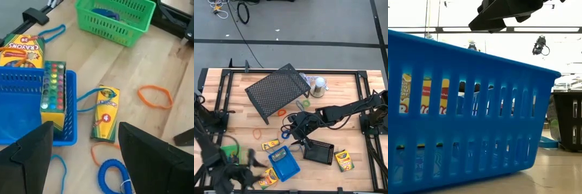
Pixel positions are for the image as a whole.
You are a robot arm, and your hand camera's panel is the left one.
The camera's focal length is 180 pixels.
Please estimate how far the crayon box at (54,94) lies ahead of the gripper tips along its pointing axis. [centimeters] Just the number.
8.7
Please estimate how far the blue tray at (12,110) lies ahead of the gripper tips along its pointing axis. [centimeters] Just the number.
16.4
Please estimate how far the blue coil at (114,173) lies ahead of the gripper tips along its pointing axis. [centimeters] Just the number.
10.2
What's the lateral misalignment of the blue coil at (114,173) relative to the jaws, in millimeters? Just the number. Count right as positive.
49
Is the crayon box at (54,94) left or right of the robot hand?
left
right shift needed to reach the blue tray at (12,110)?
no
